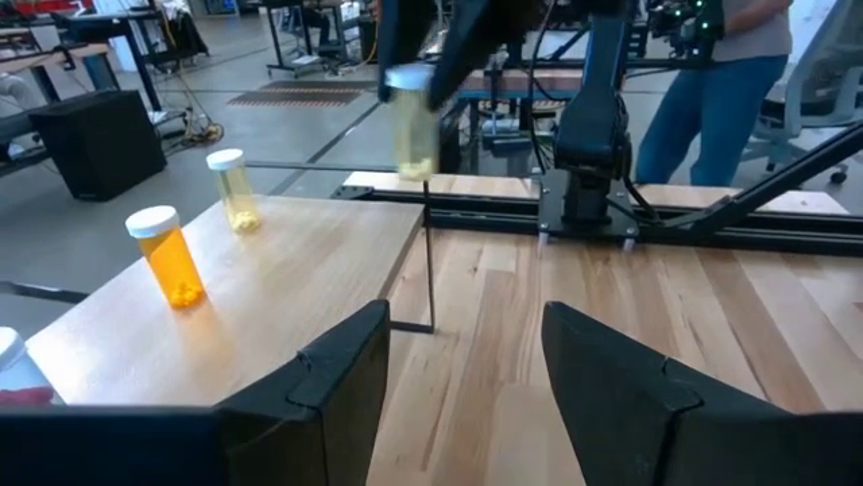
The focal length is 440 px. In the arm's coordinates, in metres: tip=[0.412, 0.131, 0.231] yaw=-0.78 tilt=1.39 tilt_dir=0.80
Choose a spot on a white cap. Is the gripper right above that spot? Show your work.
White cap: at (409, 77)
Going straight down, the gripper lands: below the image
Gap right in the image ≈ -0.018 m
Gap up in the image ≈ 0.115 m
Image right, in the arm's axes = (cos(yaw), sin(yaw)) = (cos(-0.78), sin(-0.78)) = (0.711, -0.703)
Image up, in the arm's axes = (-sin(yaw), cos(yaw)) = (0.703, 0.711)
Move = gap right · image right + gap up · image up = -0.018 · (0.711, -0.703) + 0.115 · (0.703, 0.711) = (0.068, 0.094) m
Goal = tip + move = (0.412, 0.131) + (0.068, 0.094) = (0.480, 0.225) m
Distance to move = √(0.068² + 0.094²) = 0.116 m
Lined up (within 0.02 m)? 0.116 ≥ 0.02, so no
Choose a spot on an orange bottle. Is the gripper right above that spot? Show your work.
Orange bottle: at (170, 257)
Going straight down, the gripper lands: below the image
Gap right in the image ≈ -0.173 m
Gap up in the image ≈ 0.136 m
Image right, in the arm's axes = (cos(yaw), sin(yaw)) = (cos(-0.78), sin(-0.78)) = (0.711, -0.703)
Image up, in the arm's axes = (-sin(yaw), cos(yaw)) = (0.703, 0.711)
Move = gap right · image right + gap up · image up = -0.173 · (0.711, -0.703) + 0.136 · (0.703, 0.711) = (-0.027, 0.218) m
Goal = tip + move = (0.412, 0.131) + (-0.027, 0.218) = (0.385, 0.349) m
Distance to move = √((-0.027)² + 0.218²) = 0.220 m
Lined up (within 0.02 m)? 0.220 ≥ 0.02, so no
